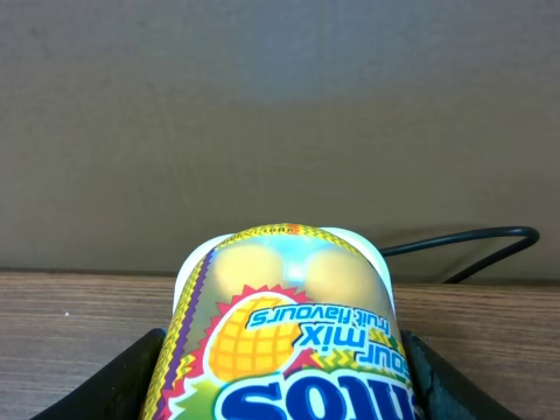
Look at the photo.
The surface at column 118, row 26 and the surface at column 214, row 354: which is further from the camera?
the surface at column 118, row 26
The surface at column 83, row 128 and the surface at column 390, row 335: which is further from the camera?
the surface at column 83, row 128
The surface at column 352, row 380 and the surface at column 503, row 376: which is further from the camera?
the surface at column 503, row 376
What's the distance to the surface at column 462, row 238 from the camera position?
21.2 centimeters
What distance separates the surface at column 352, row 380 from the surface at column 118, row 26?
16.6 centimeters
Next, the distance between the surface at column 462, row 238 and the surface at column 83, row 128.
21.8 centimeters
